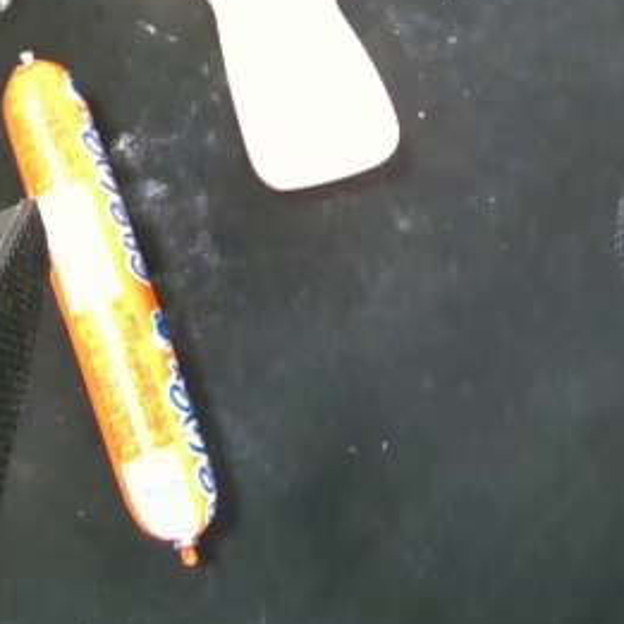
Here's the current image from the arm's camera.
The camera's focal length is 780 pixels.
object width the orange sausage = 30 millimetres
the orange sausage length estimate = 175 millimetres
